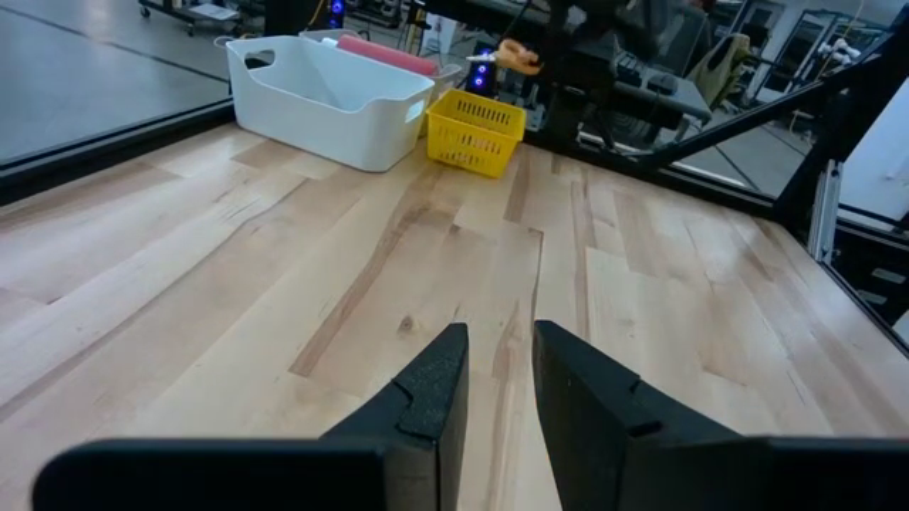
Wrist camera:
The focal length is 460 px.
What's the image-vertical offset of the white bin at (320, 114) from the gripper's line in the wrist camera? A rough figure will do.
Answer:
On the wrist cam picture, the white bin at (320, 114) is away from where the fingers aim, vertically, by 4 cm up.
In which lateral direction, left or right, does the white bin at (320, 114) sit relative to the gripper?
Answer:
With the gripper as reference, the white bin at (320, 114) sits to the left.
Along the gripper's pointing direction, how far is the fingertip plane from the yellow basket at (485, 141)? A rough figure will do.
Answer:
Only counting the approach direction, the yellow basket is forward of the fingertip plane by 44 cm.
